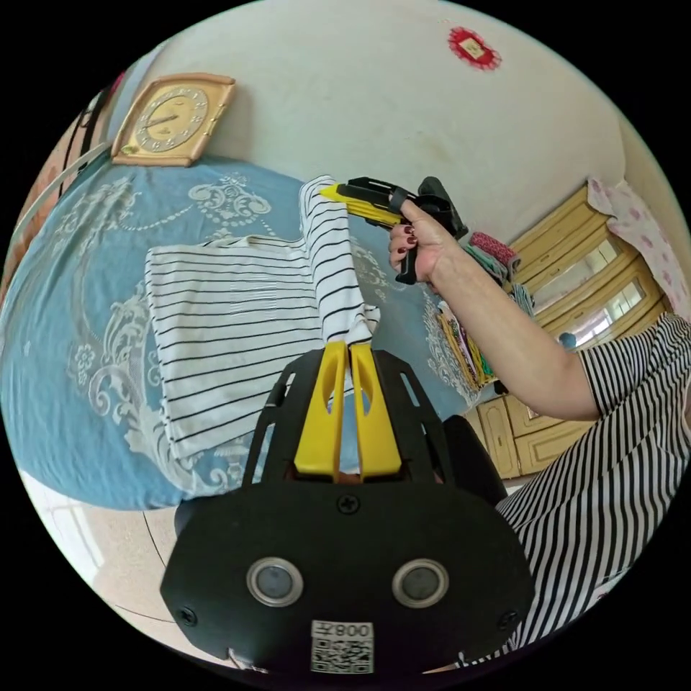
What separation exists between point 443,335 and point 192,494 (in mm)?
1234

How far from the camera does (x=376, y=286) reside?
0.900 meters

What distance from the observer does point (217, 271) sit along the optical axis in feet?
1.458

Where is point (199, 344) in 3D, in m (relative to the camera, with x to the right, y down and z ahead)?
(-0.300, -0.014, 0.345)

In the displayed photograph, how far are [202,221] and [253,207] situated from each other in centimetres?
24.4

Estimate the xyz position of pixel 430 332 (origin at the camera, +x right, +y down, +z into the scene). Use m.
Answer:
(0.439, -0.101, 1.019)

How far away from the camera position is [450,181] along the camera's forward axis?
3.749 ft

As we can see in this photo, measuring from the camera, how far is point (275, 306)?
0.507 metres

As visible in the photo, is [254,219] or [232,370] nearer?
[232,370]

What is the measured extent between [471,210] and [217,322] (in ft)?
7.228

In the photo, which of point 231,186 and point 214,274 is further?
point 231,186

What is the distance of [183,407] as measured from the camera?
28.1cm

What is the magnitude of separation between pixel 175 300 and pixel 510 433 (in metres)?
3.143

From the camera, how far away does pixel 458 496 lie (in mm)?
47

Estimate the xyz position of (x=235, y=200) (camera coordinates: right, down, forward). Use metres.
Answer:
(-0.462, -0.615, 0.610)

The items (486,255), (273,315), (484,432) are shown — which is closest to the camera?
(273,315)

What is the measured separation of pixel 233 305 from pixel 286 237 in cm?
41.9

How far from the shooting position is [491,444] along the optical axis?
83.81 inches

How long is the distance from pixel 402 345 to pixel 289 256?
543mm

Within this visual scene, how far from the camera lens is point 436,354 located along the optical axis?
3.114ft

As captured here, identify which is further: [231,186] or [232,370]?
[231,186]

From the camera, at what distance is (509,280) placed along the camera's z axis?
1.552 m

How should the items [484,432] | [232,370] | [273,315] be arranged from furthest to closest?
[484,432] → [273,315] → [232,370]
